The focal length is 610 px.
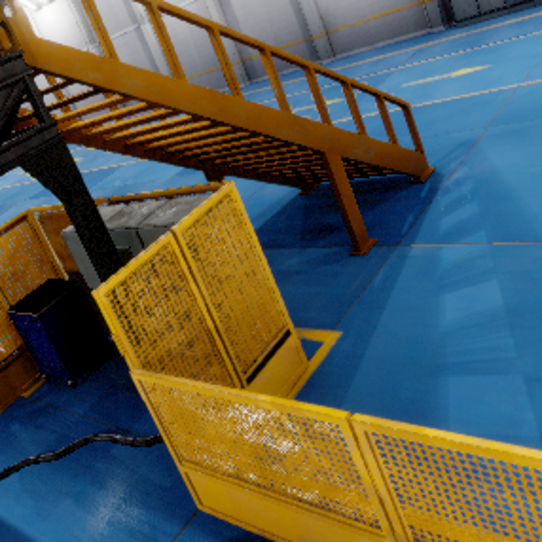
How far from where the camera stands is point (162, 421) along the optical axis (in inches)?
204

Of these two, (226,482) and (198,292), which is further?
(198,292)

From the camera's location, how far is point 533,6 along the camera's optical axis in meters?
18.2

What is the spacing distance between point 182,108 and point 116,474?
3.84 metres

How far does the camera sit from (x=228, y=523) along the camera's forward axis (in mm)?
5414

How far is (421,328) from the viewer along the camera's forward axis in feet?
22.8

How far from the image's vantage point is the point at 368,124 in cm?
1399

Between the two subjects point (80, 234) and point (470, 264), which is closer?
point (80, 234)

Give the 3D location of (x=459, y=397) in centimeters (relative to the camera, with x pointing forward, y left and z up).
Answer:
(593, -155, -105)

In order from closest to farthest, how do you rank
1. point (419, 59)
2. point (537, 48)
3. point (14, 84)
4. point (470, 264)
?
point (14, 84), point (470, 264), point (537, 48), point (419, 59)

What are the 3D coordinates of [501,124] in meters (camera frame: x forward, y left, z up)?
(11.25, -3.80, 2.60)

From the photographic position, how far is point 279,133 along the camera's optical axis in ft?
24.1

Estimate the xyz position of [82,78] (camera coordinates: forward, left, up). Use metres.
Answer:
(5.06, 1.69, 1.73)

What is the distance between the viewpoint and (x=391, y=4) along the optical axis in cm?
2052

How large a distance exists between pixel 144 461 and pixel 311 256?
4.03 m

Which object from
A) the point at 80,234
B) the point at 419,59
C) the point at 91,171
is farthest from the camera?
the point at 91,171

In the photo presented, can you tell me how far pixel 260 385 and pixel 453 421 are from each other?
1.73 metres

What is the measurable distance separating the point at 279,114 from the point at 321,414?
4419 millimetres

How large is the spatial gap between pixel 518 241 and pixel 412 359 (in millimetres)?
2283

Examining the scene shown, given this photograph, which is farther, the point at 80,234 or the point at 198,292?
the point at 198,292

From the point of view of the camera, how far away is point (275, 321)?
6562 mm

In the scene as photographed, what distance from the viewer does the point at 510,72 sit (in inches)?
535

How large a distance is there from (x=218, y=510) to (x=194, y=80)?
77.5ft
